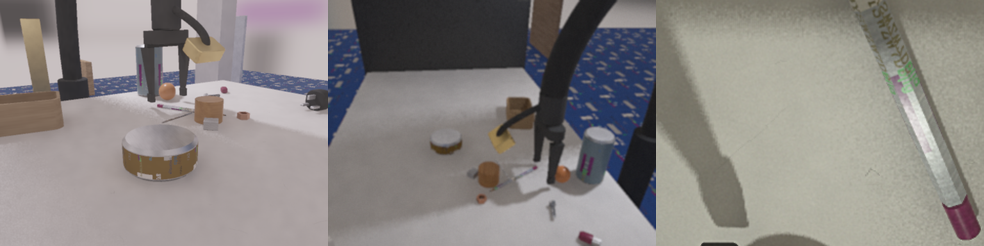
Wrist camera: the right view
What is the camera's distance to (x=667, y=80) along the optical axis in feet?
0.405

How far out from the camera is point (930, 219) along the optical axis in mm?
136

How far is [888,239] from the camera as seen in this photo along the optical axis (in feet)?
0.467

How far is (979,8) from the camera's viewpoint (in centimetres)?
10.3

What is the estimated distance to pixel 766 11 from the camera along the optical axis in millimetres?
111

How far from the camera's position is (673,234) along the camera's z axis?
152 mm

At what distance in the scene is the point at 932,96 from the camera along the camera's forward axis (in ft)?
0.379

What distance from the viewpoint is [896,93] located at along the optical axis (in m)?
0.109
